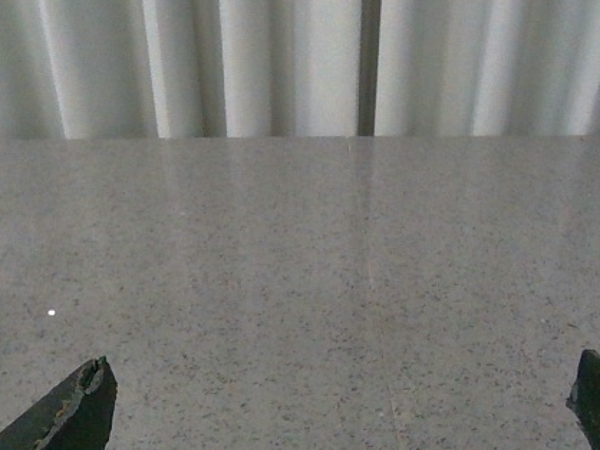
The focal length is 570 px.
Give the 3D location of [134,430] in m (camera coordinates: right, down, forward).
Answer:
(-0.087, 0.108, 0.293)

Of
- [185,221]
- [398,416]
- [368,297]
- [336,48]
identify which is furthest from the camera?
[336,48]

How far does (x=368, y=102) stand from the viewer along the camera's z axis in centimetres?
69.9

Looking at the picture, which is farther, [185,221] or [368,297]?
[185,221]

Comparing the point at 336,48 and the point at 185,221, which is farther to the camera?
the point at 336,48

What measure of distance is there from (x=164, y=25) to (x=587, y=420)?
25.04 inches

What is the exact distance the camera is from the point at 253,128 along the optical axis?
0.705m

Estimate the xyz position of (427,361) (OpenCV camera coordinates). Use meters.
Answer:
(0.076, 0.082, 0.342)

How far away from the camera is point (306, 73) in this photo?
0.685 metres

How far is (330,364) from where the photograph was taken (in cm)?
33.9

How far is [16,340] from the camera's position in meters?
0.355

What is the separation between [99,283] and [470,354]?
0.261m

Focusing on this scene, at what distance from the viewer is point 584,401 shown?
0.099 meters

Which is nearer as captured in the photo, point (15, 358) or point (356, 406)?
point (356, 406)

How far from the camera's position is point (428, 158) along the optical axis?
629 millimetres

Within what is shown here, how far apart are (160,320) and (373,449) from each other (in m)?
0.166

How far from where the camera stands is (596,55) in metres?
0.660

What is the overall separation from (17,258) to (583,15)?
63.5 cm

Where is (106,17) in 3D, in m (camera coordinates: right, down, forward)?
(-0.226, -0.243, 0.668)

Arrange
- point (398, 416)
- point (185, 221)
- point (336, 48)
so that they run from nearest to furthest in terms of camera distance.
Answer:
point (398, 416) < point (185, 221) < point (336, 48)

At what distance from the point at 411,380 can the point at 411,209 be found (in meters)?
0.221

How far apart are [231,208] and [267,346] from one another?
19.4 cm

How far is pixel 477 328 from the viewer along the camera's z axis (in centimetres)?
37.0
